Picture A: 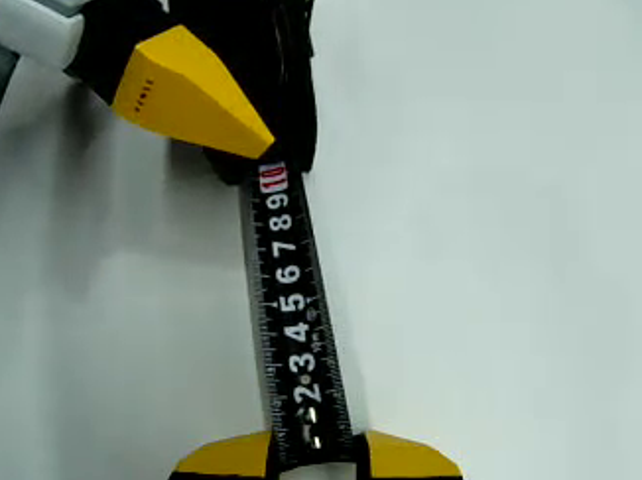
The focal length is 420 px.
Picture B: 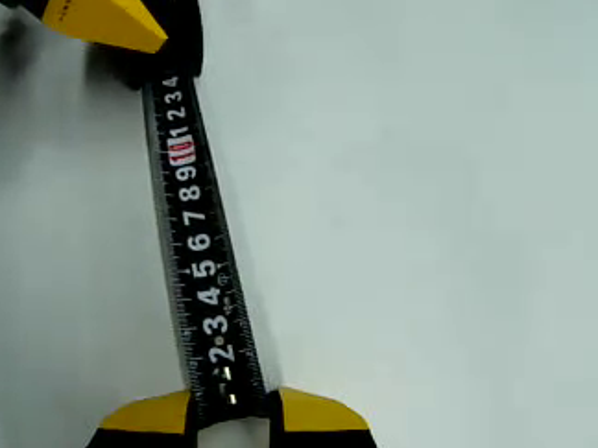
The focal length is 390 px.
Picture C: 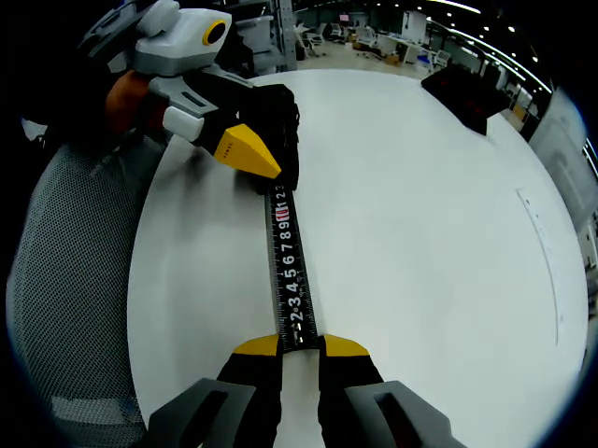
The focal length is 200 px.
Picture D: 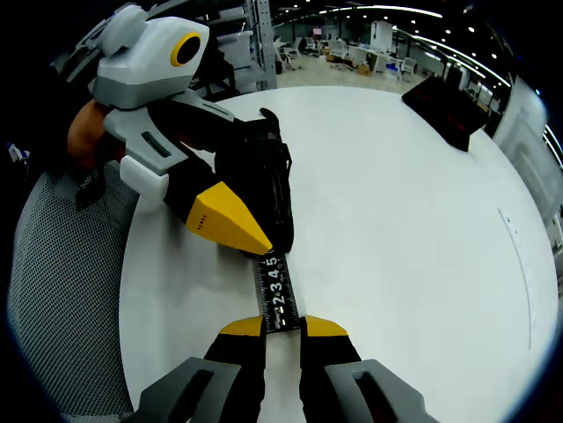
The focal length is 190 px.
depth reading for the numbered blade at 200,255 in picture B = 4.8 in.
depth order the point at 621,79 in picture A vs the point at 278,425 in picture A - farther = The point at 621,79 in picture A.
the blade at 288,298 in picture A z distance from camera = 4.9 in.
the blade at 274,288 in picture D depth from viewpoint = 4.6 in.
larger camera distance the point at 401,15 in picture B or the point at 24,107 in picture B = The point at 401,15 in picture B.
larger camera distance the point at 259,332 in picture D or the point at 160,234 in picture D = The point at 160,234 in picture D.
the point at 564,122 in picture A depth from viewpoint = 6.5 in.
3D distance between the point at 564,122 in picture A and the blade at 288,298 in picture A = 5.8 in.
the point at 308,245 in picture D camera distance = 5.9 in.
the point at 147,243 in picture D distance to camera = 6.4 in.
